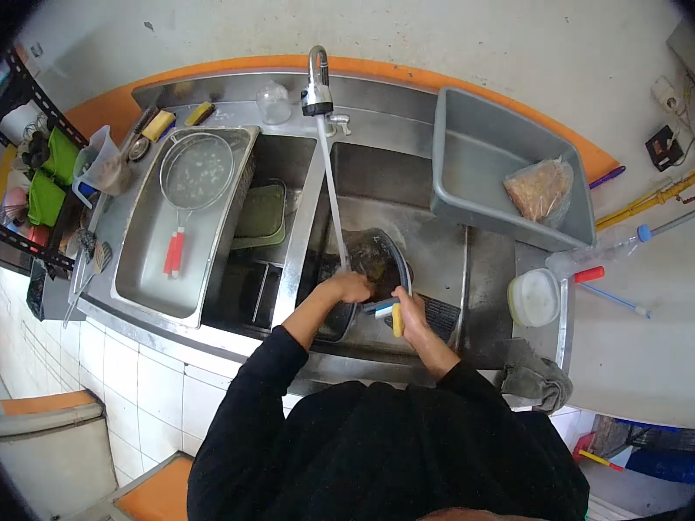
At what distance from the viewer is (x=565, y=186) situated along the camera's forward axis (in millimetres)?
530

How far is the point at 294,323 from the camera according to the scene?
1.357ft

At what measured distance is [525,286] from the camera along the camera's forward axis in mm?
528

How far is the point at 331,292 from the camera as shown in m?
0.466

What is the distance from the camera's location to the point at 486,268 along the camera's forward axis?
2.398 ft

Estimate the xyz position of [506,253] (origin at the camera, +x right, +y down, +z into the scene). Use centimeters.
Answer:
(42.8, -1.9, 62.7)

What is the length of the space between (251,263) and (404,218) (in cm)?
54.0

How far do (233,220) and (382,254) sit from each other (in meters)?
0.408

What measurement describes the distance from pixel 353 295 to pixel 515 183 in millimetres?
522

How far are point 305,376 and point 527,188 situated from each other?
70.2 cm

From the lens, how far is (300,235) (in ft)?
1.835

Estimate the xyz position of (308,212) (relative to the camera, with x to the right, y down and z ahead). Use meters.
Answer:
(-0.085, -0.104, 0.571)

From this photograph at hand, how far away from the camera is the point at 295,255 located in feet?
1.817

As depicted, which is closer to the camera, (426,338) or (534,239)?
(426,338)

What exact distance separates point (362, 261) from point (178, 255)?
1.603 ft

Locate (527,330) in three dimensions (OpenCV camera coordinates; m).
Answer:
(0.445, 0.174, 0.532)

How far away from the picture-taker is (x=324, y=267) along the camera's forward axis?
83.8 centimetres

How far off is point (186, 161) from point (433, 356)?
79.4cm

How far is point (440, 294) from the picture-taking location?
0.860m
